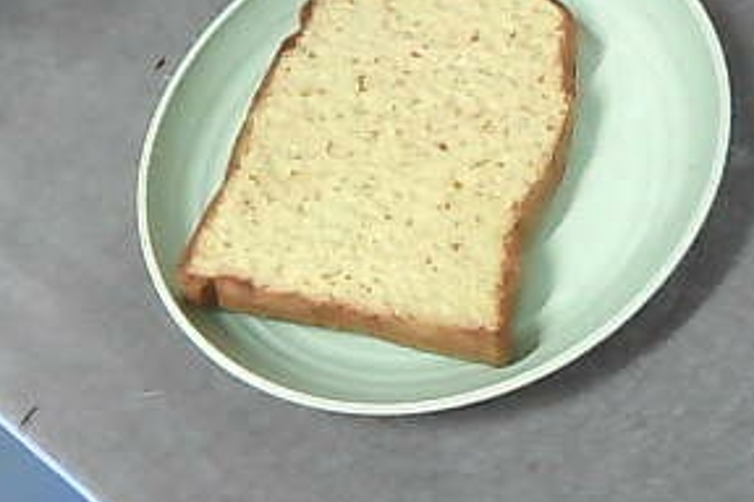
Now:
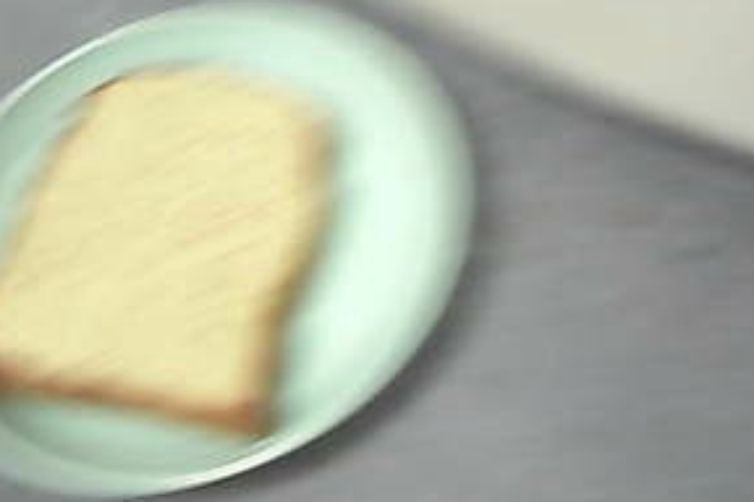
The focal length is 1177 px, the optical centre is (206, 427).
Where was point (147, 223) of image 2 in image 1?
[381, 135]
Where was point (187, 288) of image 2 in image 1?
[424, 204]
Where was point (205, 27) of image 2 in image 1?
out of view
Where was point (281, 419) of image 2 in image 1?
[526, 345]
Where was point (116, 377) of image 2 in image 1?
[349, 298]
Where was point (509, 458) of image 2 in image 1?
out of view
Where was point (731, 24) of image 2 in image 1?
out of view
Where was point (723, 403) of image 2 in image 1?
out of view
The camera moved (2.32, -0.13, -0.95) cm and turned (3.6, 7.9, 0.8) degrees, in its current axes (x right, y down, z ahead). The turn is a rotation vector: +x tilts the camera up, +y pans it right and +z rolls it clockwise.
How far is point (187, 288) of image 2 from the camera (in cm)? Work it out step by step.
In image 1: (424, 204)
Lens distortion: small
Without the rotation = (424, 204) rotated by (-3.6, -7.9, -0.8) degrees = (255, 281)
Shift in x = 255 - 187 = 68 px
Pixels from centre = 255 - 206 = 49 px
Depth = (focal length * move right - pixels from centre * move ahead) / shift = (1177 * 2.32 - 49 * (-0.95)) / 68 = (2730.64 - (-46.55)) / 68 = 2777.19 / 68 = 40.8 cm
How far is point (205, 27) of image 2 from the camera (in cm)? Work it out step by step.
In image 1: out of view, so can't triangulate
Estimated depth: about 47.4 cm
